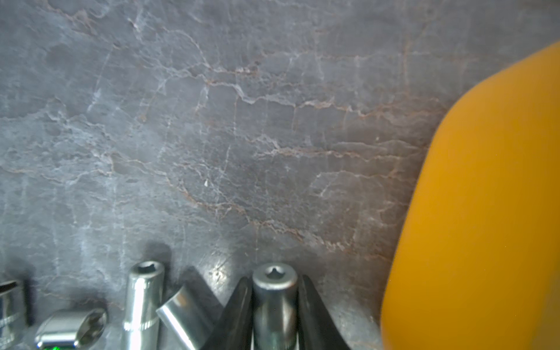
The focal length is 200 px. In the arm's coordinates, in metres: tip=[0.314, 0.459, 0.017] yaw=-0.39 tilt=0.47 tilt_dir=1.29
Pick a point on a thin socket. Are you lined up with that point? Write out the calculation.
Thin socket: pixel (144, 287)
Where the gripper would land: (275, 286)
Offset right in the picture ≈ -0.059 m
Offset up in the picture ≈ 0.003 m
Picture right, in the arm's axes = (cos(yaw), sin(yaw)) = (cos(-0.39), sin(-0.39)) = (0.925, -0.380)
Picture up, in the arm's axes = (-sin(yaw), cos(yaw)) = (0.380, 0.925)
Move = offset right × picture right + offset up × picture up = -0.059 × (0.925, -0.380) + 0.003 × (0.380, 0.925) = (-0.053, 0.025) m
Goal = tip + move = (0.314, 0.459) + (-0.053, 0.025) = (0.261, 0.484) m
Distance to move = √((-0.053)² + 0.025²) = 0.059 m
Lined up (within 0.02 m)? 0.059 ≥ 0.02, so no
